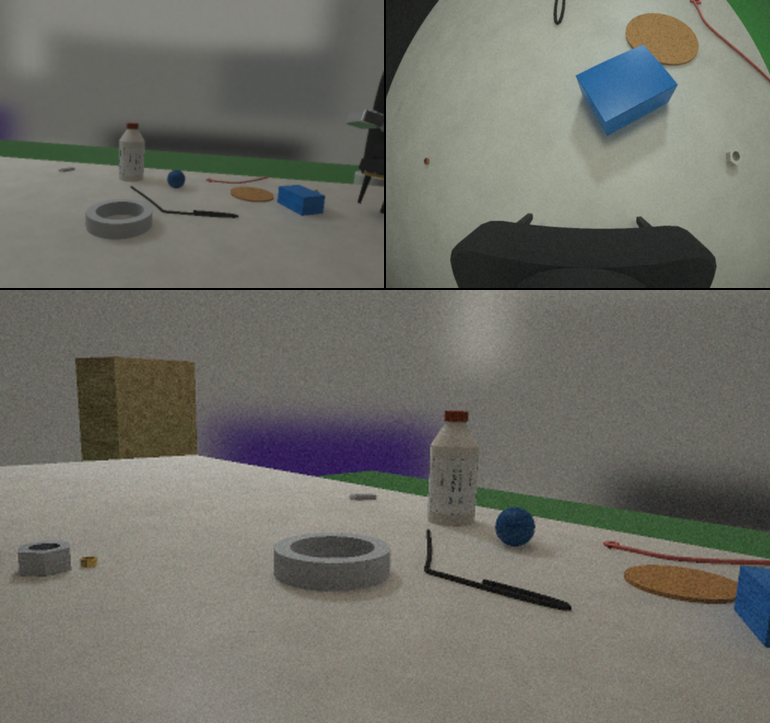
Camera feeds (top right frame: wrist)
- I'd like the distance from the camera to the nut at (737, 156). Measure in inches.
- Maybe 5.6 in.
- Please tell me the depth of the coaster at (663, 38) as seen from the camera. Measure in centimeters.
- Roughly 19.0 cm from the viewpoint.
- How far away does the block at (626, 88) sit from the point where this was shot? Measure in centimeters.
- Looks like 14.7 cm.
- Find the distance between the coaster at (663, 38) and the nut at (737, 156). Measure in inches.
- Just about 6.4 in.
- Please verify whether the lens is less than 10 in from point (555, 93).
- yes
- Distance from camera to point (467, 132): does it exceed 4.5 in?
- yes
